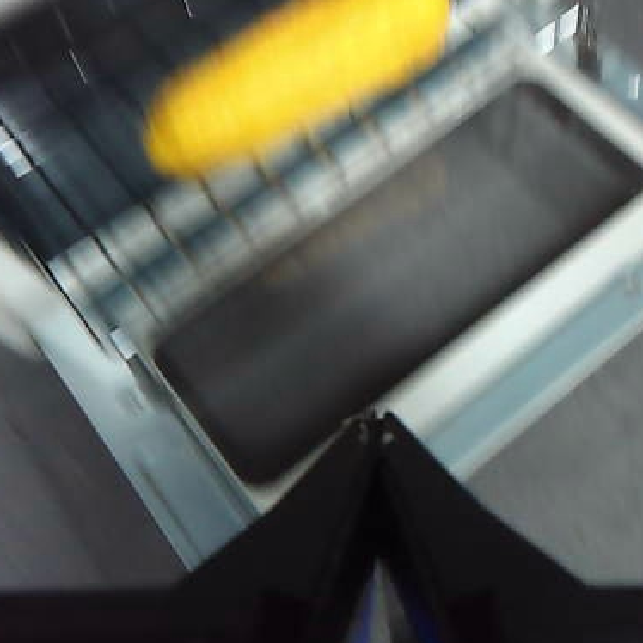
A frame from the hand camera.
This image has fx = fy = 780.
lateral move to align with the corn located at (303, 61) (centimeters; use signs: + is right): -2.9
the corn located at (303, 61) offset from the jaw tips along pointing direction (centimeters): 20.3
